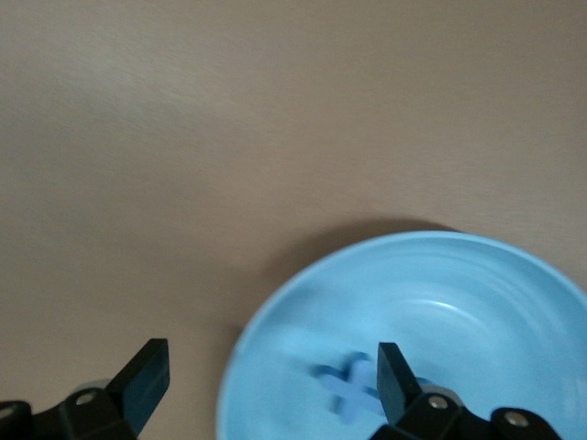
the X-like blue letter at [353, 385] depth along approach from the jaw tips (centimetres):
2.1
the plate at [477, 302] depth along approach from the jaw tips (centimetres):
2.0
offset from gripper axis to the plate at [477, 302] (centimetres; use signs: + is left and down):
-10.3, -2.0
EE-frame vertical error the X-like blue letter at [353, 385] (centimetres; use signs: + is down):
2.5
